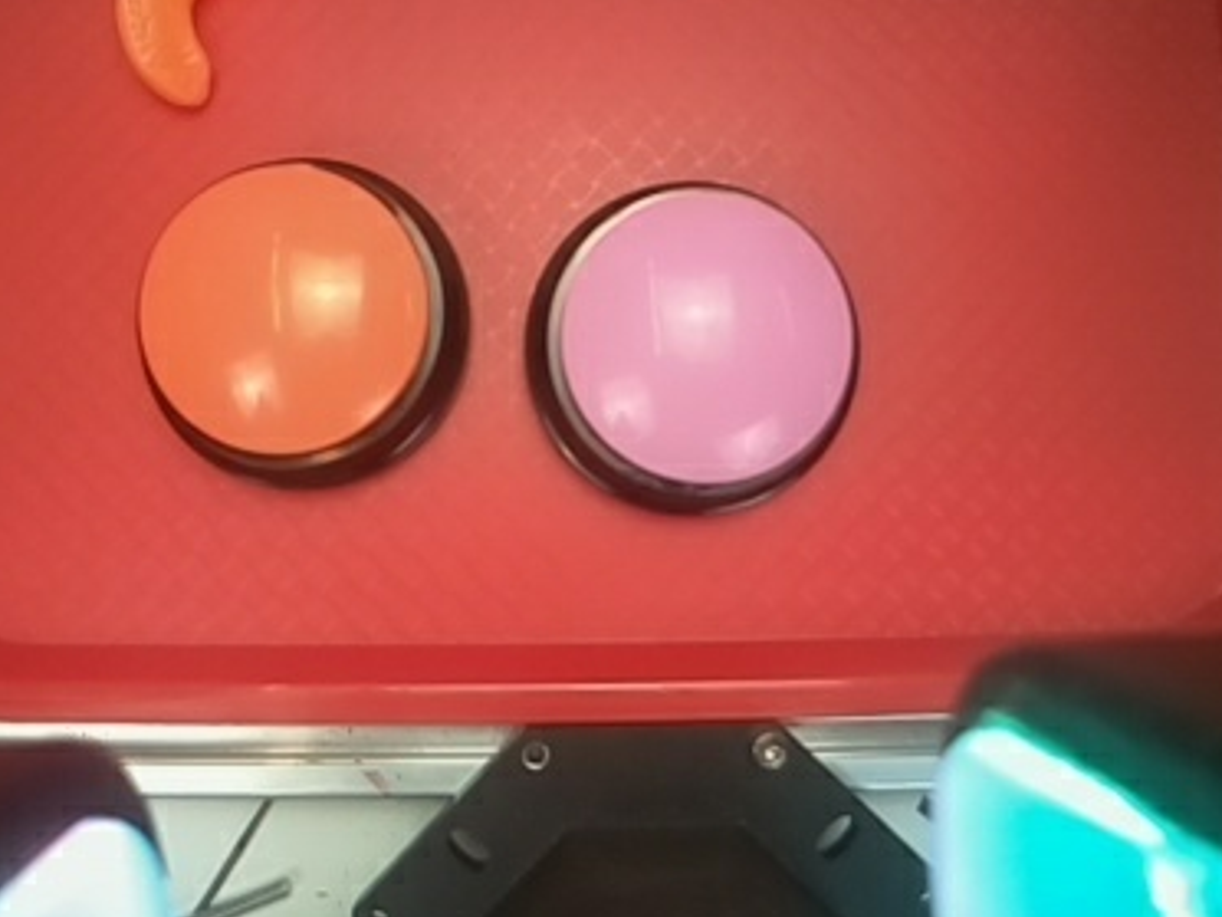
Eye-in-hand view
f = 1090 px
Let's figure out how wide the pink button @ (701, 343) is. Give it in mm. It's about 86 mm across.
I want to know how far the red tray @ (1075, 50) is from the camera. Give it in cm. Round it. The depth is 31 cm.
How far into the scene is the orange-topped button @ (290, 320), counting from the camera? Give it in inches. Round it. The orange-topped button @ (290, 320) sits about 11 in away.
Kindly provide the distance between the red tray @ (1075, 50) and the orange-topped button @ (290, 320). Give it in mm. Roughly 234 mm.
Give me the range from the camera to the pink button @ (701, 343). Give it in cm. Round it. 28 cm, roughly.
